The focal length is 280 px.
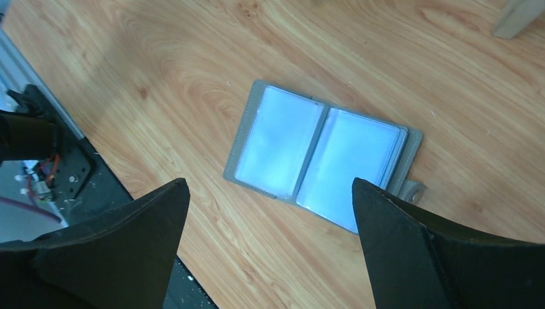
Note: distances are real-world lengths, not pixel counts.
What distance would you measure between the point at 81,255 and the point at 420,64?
25.6 centimetres

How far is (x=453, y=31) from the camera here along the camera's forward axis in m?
0.219

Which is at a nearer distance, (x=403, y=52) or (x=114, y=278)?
(x=114, y=278)

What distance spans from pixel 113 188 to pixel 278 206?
0.239m

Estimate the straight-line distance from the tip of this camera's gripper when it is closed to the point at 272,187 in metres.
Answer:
0.116

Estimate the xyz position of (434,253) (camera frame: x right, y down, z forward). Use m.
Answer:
(0.044, 0.026, 0.072)

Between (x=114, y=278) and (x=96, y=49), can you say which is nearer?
(x=114, y=278)

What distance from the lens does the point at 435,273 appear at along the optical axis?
72mm

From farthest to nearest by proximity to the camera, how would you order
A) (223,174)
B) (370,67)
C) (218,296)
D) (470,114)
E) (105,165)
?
1. (105,165)
2. (218,296)
3. (223,174)
4. (370,67)
5. (470,114)

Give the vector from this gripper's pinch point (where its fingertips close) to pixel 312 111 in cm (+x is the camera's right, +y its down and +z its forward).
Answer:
(4.5, -5.6, 10.6)

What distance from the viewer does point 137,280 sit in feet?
0.305

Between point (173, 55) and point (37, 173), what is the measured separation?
0.302 m

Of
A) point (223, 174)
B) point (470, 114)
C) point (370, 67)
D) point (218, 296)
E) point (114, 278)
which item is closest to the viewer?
point (114, 278)

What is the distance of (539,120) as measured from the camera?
199mm

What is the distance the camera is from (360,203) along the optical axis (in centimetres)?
13.3

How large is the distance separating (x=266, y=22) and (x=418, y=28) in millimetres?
142

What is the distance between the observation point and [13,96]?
414mm

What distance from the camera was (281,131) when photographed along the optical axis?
26.4 centimetres

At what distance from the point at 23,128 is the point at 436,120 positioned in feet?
1.578

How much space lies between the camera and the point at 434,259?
72 millimetres

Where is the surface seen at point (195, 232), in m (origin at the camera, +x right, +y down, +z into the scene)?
(-0.086, 0.093, 0.321)

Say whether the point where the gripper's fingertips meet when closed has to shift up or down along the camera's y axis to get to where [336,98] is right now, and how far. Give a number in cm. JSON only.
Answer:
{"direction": "up", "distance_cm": 6.9}

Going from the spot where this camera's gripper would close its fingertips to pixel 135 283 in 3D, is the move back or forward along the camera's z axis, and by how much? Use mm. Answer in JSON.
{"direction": "back", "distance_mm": 58}

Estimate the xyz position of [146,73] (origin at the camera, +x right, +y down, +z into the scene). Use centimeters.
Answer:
(-15.7, -10.1, 34.8)

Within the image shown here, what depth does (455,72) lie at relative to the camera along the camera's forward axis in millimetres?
219

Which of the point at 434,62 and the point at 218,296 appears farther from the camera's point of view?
the point at 218,296

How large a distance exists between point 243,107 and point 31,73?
1.292ft
